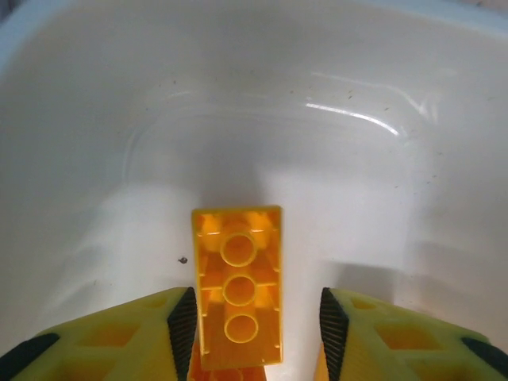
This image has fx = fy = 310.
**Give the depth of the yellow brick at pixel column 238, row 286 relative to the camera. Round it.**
about 0.11 m

